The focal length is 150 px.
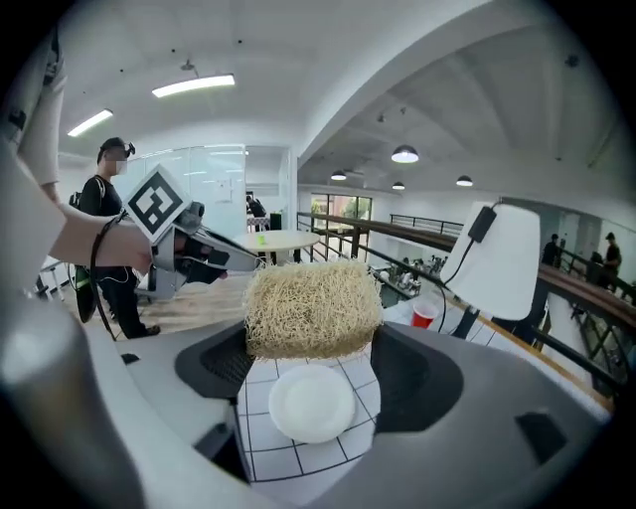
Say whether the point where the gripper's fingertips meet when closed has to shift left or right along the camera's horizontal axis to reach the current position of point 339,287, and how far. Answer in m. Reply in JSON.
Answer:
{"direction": "right", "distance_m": 0.022}

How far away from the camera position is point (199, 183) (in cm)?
238.8

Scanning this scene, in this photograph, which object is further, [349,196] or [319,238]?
[349,196]

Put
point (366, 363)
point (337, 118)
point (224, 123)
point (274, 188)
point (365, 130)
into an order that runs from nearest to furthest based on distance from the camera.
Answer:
point (366, 363), point (337, 118), point (224, 123), point (365, 130), point (274, 188)

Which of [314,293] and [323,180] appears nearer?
[314,293]

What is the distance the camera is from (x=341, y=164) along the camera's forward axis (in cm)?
579.3

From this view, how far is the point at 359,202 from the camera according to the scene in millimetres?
6821

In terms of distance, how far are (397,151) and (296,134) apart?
6.663ft

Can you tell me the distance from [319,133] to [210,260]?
7.725 ft

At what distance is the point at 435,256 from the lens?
5419 millimetres

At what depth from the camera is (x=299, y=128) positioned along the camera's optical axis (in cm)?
267.8

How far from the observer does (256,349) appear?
0.07 meters

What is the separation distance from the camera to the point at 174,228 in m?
0.13

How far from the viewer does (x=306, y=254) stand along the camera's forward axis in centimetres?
323.4

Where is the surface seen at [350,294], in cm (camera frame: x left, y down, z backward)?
(-2.1, 2.5, -8.4)

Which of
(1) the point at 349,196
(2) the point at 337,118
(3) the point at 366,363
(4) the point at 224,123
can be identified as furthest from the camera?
(1) the point at 349,196

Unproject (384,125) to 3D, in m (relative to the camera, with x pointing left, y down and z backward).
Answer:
(-1.842, -3.292, -3.088)

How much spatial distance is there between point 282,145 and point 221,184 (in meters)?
1.47

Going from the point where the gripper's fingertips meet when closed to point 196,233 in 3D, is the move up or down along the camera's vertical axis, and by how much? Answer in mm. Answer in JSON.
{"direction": "up", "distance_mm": 76}

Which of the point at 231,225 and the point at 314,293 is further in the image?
the point at 231,225

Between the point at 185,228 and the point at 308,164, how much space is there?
6.56m

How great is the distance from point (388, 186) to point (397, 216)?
1.99m

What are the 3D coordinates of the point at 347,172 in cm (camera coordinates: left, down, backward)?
(-118.0, -278.3, -494.9)

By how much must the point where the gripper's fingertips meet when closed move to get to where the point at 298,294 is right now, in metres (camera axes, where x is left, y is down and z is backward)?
(0.002, -0.028, 0.024)

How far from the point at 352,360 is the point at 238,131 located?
3677 mm

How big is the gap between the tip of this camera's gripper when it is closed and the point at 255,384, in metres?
0.28

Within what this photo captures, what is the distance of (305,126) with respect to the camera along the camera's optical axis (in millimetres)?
2387
